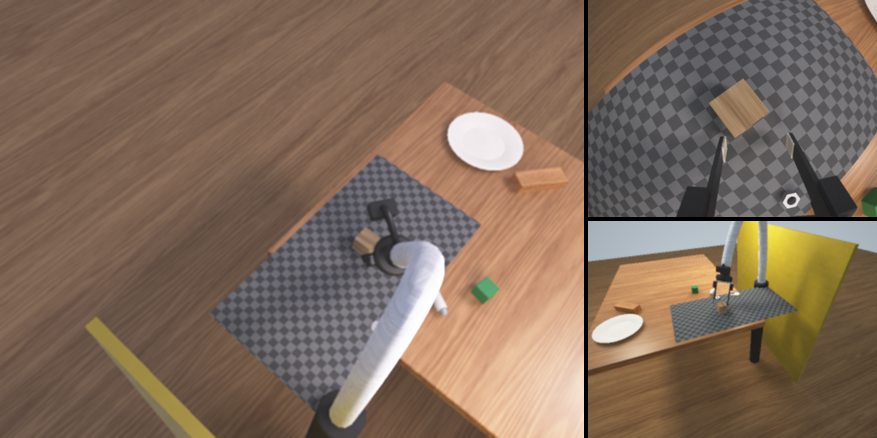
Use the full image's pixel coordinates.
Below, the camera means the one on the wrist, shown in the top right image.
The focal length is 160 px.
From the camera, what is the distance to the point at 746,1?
20.9 cm

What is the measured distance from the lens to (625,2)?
1.086 meters

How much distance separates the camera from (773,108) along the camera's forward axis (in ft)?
0.597

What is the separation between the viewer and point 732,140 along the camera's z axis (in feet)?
0.579

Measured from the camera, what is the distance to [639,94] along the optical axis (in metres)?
0.185

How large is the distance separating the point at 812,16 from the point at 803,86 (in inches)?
5.29

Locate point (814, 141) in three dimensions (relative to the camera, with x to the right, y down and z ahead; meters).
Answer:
(0.102, 0.043, 0.175)

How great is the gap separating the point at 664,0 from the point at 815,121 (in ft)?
4.882

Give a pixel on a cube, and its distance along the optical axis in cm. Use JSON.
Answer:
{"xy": [876, 203], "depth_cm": 12.7}

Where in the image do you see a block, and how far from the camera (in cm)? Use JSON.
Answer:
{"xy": [739, 108], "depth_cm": 14.2}

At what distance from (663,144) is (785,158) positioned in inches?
5.85

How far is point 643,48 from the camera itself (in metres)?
0.986

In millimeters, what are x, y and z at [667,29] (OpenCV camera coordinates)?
(-499, -589, 1010)

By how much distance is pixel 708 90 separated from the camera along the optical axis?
186 millimetres

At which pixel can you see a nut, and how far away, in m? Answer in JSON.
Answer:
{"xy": [793, 201], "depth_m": 0.159}

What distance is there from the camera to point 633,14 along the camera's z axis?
3.443 feet

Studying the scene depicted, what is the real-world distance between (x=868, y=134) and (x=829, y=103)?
9.2cm
